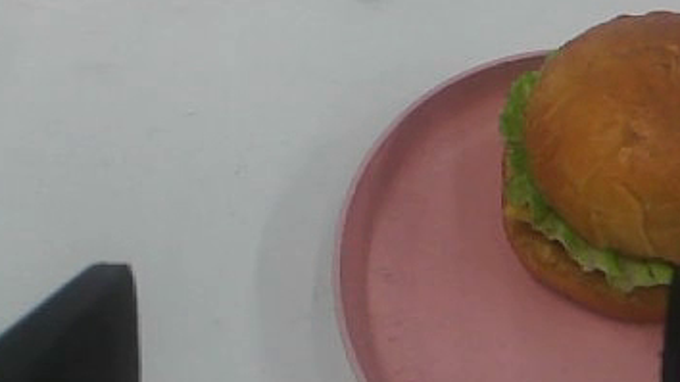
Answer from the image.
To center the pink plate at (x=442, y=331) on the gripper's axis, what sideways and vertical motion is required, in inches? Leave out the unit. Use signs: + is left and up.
(-0.8, -6.0)
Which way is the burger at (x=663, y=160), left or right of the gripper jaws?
right
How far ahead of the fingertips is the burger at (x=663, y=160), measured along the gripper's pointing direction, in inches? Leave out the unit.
6.8
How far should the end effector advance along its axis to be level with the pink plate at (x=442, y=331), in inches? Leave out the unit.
8.4
